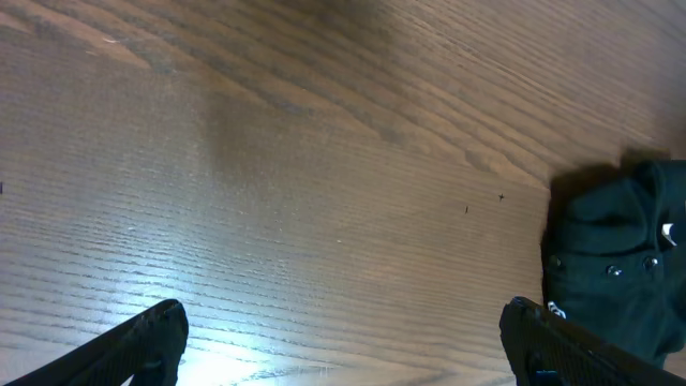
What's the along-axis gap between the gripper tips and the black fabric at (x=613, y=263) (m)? 0.169 m ahead.
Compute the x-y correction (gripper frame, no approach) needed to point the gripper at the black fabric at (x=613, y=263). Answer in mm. Go 230 mm right and 111 mm down.
